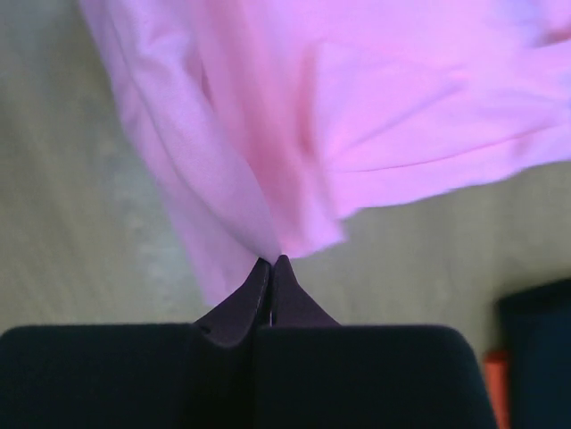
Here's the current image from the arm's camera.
1. Determine the additional camera distance of the point at (128, 228) over the point at (225, 328). In inches, please. Leave out the unit.
6.5
2. Depth reading at the point at (426, 105) (inches)? Leave out the unit.
9.2
3. How far does the camera sit from the point at (351, 180) (inches)? Leave out the unit.
9.5
4. From the point at (232, 109), how far is the point at (225, 328) (inches)? Leave out the unit.
6.4
5. Looking at this photo, what's the depth of the point at (90, 164) (inches)? Leave out the unit.
8.8
6. From where this photo was taken, how far away is the point at (232, 109) (inches)? Leave out the unit.
8.3
7. For this image, determine the depth of the point at (30, 23). In inches, please. Leave out the unit.
7.6
8. I want to know how far the point at (30, 23) is from the point at (128, 228). In inches, please. Leave out the unit.
5.1
